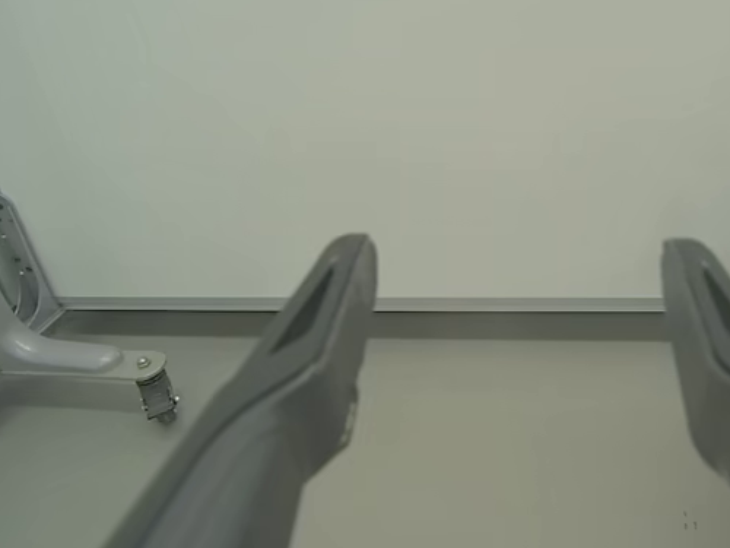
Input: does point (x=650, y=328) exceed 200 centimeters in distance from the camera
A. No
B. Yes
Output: A.
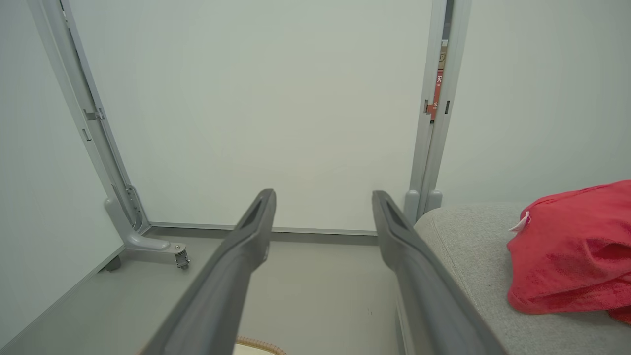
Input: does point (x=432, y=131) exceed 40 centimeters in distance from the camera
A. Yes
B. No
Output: A.
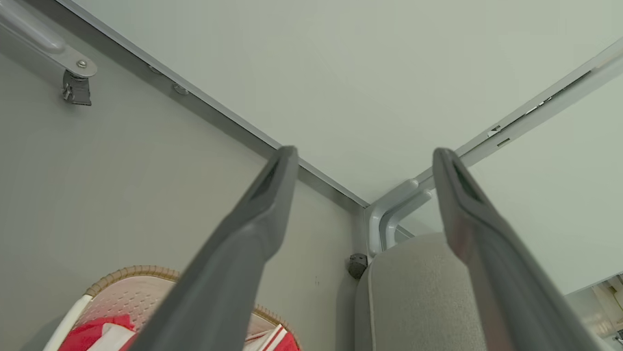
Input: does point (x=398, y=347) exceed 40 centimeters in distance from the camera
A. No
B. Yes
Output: B.
